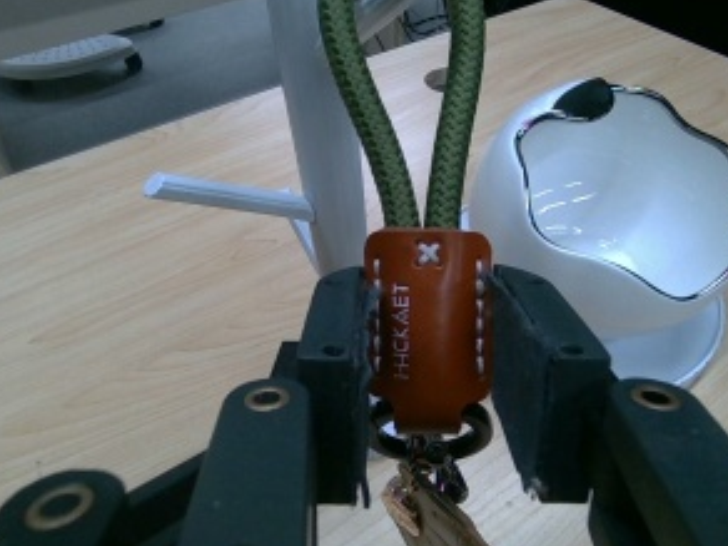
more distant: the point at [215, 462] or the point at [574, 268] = the point at [574, 268]
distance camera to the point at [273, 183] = 41 centimeters
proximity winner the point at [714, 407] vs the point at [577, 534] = the point at [577, 534]
